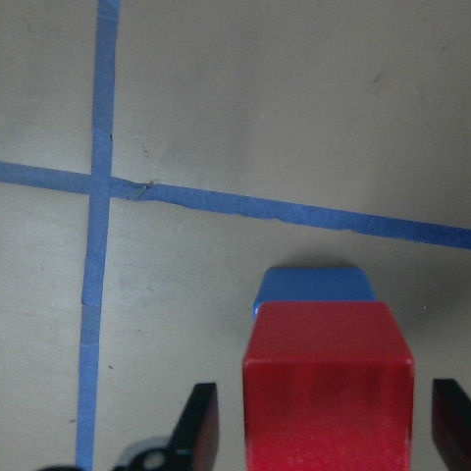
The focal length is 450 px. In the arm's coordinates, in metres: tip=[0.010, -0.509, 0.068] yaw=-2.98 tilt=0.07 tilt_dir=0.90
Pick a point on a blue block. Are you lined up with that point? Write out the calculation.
Blue block: pixel (284, 284)
Spot straight below the gripper: (323, 402)
Error right in the image: about -0.016 m
Error up in the image: about 0.031 m
Image right, in the arm's axes = (cos(yaw), sin(yaw)) = (cos(-2.98), sin(-2.98)) = (-0.987, -0.161)
Image up, in the arm's axes = (-sin(yaw), cos(yaw)) = (0.161, -0.987)
Move = error right * image right + error up * image up = -0.016 * (-0.987, -0.161) + 0.031 * (0.161, -0.987) = (0.021, -0.028) m
Goal = tip + move = (0.010, -0.509) + (0.021, -0.028) = (0.031, -0.537) m
Distance to move = sqrt(0.021^2 + (-0.028)^2) = 0.035 m
Lined up (within 0.02 m)? 0.035 >= 0.02, so no
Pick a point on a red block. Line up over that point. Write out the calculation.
Red block: pixel (330, 365)
Spot straight below the gripper: (323, 402)
Error right in the image: about 0.001 m
Error up in the image: about 0.025 m
Image right, in the arm's axes = (cos(yaw), sin(yaw)) = (cos(-2.98), sin(-2.98)) = (-0.987, -0.161)
Image up, in the arm's axes = (-sin(yaw), cos(yaw)) = (0.161, -0.987)
Move = error right * image right + error up * image up = 0.001 * (-0.987, -0.161) + 0.025 * (0.161, -0.987) = (0.003, -0.025) m
Goal = tip + move = (0.010, -0.509) + (0.003, -0.025) = (0.013, -0.534) m
Distance to move = sqrt(0.003^2 + (-0.025)^2) = 0.025 m
Lined up to begin with (within 0.02 m)? 0.025 >= 0.02, so no
